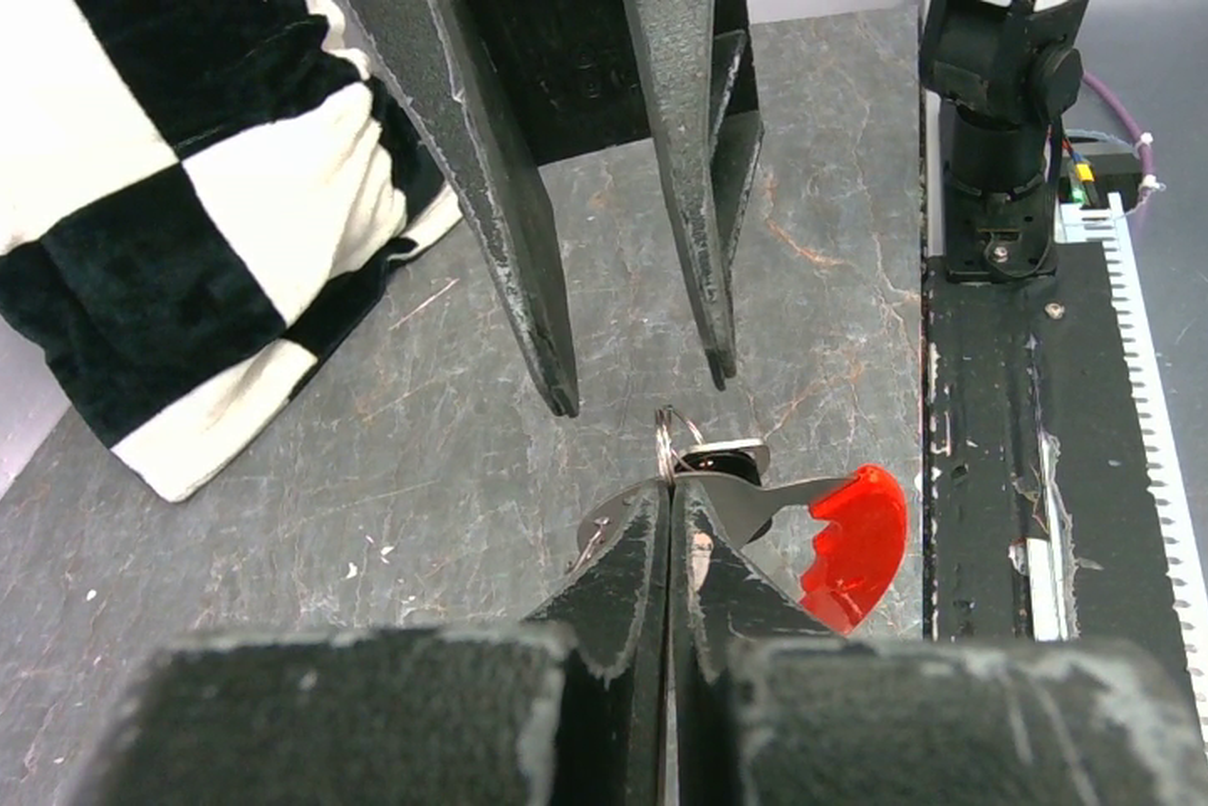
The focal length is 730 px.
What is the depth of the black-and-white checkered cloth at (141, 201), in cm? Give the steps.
True span ≈ 31.0 cm
Endpoints: (0, 311), (344, 45)
Span in pixels = √((344 − 0)² + (311 − 45)²) = 435 px
Depth = focal length × true span / span in pixels = 730 × 31.0 / 435 = 52.0 cm
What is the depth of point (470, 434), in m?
0.51
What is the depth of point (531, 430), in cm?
49.8
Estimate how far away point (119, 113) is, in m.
0.48
